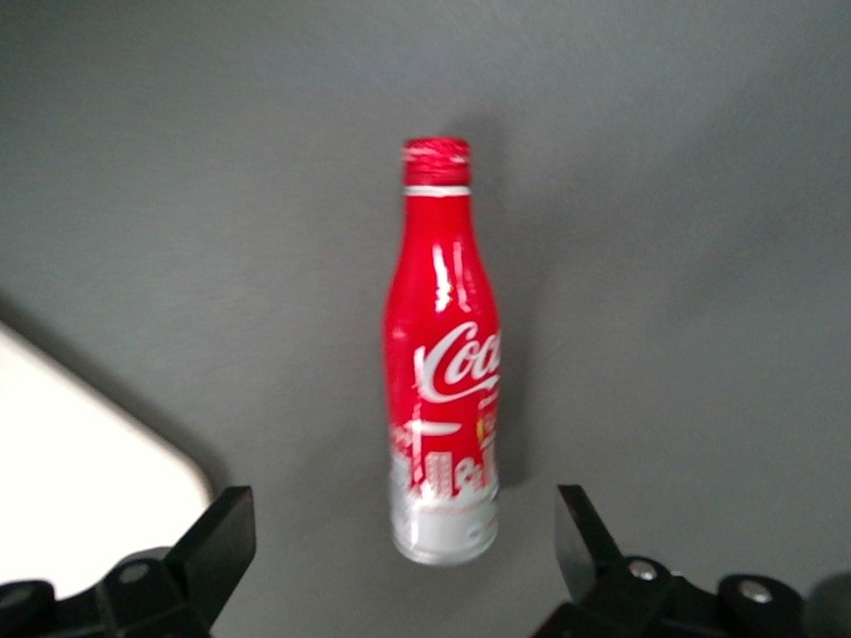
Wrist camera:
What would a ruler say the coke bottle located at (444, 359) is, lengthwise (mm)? I'd put the coke bottle located at (444, 359) at 169 mm.
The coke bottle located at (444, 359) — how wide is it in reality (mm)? About 46 mm.
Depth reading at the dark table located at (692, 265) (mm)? About 237 mm.
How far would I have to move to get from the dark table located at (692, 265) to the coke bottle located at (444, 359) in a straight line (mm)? approx 133 mm
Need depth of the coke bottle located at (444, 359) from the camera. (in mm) About 187 mm.
